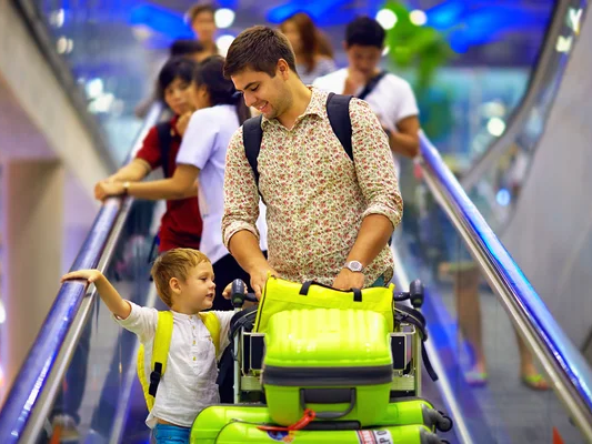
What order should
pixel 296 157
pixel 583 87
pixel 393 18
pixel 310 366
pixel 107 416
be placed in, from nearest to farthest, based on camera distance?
pixel 310 366 → pixel 296 157 → pixel 107 416 → pixel 583 87 → pixel 393 18

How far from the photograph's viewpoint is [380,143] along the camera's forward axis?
384 centimetres

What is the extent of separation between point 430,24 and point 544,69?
1095cm

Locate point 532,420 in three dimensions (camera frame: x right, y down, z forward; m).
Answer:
(1.00, 0.84, 4.48)

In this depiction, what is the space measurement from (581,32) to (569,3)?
96 centimetres

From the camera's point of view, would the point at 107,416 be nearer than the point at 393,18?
Yes

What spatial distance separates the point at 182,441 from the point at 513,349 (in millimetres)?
1956

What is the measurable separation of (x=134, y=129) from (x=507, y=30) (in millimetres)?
7355

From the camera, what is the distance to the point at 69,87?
11.9 metres

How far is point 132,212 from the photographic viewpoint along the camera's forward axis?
594 cm

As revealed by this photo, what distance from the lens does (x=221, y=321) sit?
13.2 ft

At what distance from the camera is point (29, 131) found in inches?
451

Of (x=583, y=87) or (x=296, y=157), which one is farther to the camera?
(x=583, y=87)

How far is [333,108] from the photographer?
3.88 meters

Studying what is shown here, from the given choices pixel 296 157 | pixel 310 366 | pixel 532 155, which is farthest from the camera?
pixel 532 155

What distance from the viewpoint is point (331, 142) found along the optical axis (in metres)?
3.86

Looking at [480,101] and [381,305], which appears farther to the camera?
[480,101]

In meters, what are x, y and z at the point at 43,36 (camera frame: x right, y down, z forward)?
(-2.58, -1.90, 10.88)

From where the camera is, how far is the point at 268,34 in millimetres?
3780

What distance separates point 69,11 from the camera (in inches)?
460

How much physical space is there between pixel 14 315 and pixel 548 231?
7.81 meters

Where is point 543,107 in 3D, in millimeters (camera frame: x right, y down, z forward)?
(2111, -980, 9063)

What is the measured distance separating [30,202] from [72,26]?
2.70 m
